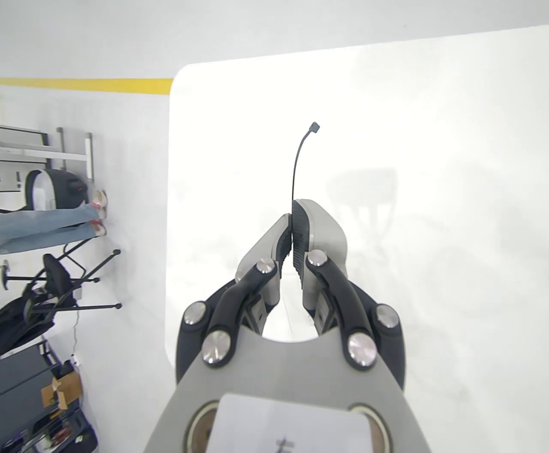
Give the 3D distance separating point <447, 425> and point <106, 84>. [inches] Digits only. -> 103.8
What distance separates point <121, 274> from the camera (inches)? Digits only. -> 77.1
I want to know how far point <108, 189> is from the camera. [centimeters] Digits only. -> 184.8
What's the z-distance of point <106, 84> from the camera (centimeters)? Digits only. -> 165.2
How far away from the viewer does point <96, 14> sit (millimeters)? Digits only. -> 1606
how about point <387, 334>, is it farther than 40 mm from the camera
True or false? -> true
